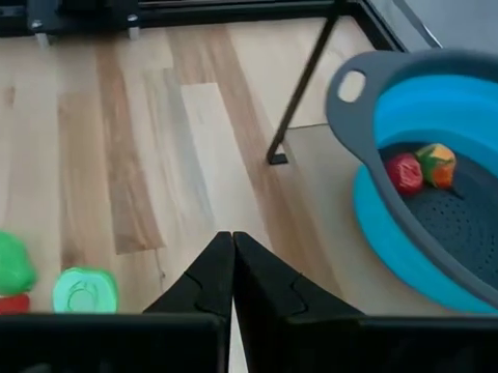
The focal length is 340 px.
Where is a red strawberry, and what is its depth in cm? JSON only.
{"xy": [402, 166], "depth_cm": 25.3}
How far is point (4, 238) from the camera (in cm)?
26.3
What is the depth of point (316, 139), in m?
0.298
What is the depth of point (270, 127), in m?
0.363
